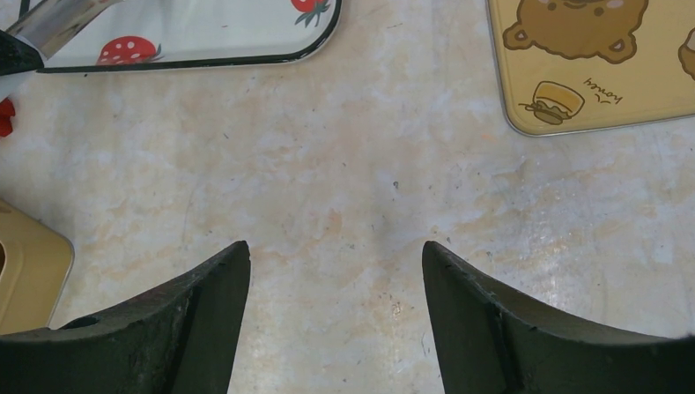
(1) What's the depth to pixel <210, 25>?
A: 348 mm
B: 488 mm
C: 961 mm
D: 685 mm
Solution: A
(2) Estimate how far from the lens pixel <624, 237> is.
A: 249 mm
B: 169 mm
Solution: A
(3) What's the distance from my viewpoint to pixel <670, 191>?
A: 244 mm
B: 432 mm
Solution: A
(4) Find the depth of pixel <277, 42>.
A: 327 mm
B: 458 mm
Solution: A
(5) Roughly how far is pixel <277, 42> from pixel <692, 211> in the actual scene?
A: 326 mm
B: 181 mm
Solution: A
(6) Measure pixel <210, 25> to pixel <670, 191>, straight line.
A: 1612 mm
B: 384 mm
C: 3301 mm
D: 787 mm
Solution: B
(7) what's the real distance pixel <624, 237> to pixel <55, 23>
A: 1558 mm
B: 1004 mm
C: 647 mm
D: 417 mm
Solution: D
(8) Compute the depth of pixel <55, 23> in camera coordinates.
A: 139 mm
B: 265 mm
Solution: B
